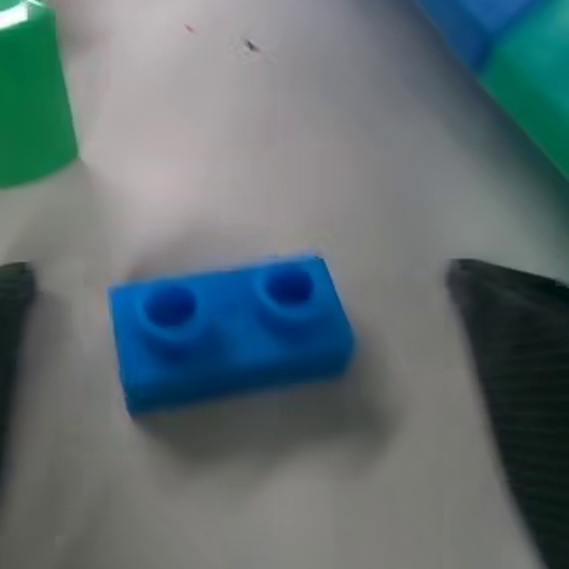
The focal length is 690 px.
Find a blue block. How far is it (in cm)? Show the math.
Position in the image: (229, 330)
Opposite edges: (117, 352), (342, 308)
Span in pixels = √((342 - 117)² + (352 - 308)²) = 229 px
Actual span ≈ 3.1 cm
Distance = focal length × actual span / span in pixels = 690 × 3.1 / 229 = 9.3 cm
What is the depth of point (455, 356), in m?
0.10
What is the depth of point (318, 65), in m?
0.14
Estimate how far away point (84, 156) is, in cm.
12.2
